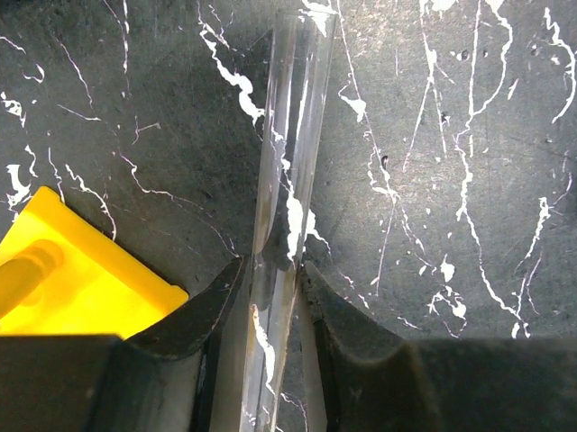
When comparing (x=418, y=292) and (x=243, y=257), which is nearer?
(x=243, y=257)

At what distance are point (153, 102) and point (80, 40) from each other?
1.33 inches

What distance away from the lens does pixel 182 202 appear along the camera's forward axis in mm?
164

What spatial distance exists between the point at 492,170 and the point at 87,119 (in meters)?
0.16

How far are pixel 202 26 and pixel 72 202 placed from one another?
0.301 ft

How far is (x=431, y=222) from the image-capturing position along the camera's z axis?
165mm

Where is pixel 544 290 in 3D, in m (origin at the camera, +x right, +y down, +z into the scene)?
(0.115, 0.033, 0.175)

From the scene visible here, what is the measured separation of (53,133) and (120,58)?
0.04 meters

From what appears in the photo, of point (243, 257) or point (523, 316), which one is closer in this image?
point (243, 257)

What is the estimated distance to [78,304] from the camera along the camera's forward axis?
0.545 ft

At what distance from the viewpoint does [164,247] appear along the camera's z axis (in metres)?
0.17

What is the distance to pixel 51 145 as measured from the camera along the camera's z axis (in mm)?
157

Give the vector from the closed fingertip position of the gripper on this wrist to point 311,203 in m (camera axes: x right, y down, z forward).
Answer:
(0.016, -0.024, 0.014)

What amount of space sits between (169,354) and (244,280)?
0.06 metres

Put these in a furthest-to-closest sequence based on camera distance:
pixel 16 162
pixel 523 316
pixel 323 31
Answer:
pixel 523 316, pixel 16 162, pixel 323 31

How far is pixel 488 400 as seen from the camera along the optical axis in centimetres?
3.1

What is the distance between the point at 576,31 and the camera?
13.8 centimetres

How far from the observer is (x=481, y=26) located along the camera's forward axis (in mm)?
138

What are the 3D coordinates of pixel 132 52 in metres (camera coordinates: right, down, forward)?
(-0.058, -0.061, 0.144)

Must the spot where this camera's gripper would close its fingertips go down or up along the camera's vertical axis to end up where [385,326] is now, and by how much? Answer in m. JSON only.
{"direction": "down", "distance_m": 0.033}

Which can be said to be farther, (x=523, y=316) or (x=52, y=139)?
(x=523, y=316)

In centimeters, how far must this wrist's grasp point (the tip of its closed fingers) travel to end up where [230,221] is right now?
3.1

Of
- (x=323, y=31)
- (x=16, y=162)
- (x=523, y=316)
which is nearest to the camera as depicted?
(x=323, y=31)

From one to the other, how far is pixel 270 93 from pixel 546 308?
156 mm

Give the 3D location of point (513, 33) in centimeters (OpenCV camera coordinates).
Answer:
(7.9, -6.5, 13.9)

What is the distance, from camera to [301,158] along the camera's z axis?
14.7cm

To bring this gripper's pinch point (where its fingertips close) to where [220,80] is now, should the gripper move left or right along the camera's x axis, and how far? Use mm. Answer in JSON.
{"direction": "left", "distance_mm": 20}
